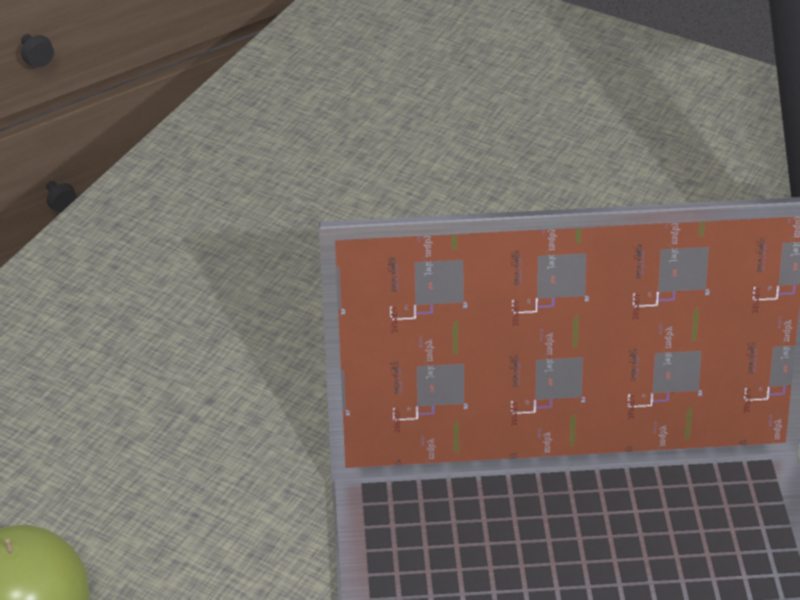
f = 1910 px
Q: the camera and the laptop near (566, 403) less than 3000 millimeters apart?
A: yes
Q: From this vantage point, how far off is the surface at (599, 426), in millimetres?
A: 1204 millimeters
Q: i need the depth for the surface at (278, 402)
(in millimetres)
A: 1280 millimeters
Q: How far from the camera would you say the surface at (668, 454) is, in millimetres?
A: 1220 millimeters
Q: Please verify whether the lens is less than 900 millimeters from the surface at (351, 518).
A: no
Q: Measure how far the laptop near (566, 403) and the surface at (757, 427) are from each other. (in millimetres)
A: 126 millimeters
Q: Range to the surface at (629, 357), in millimetres?
A: 1179 millimeters
